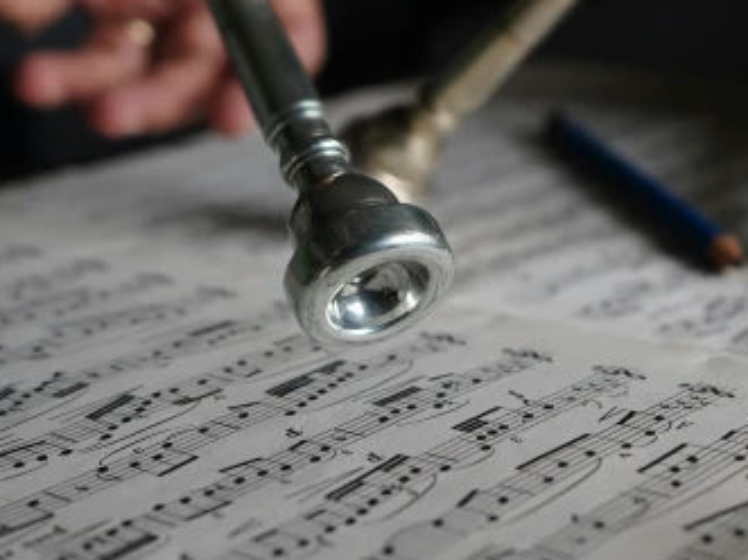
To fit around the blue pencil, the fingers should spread 8 millimetres.
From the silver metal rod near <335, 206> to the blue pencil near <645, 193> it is 147 millimetres.
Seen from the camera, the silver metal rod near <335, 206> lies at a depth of 379 millimetres.
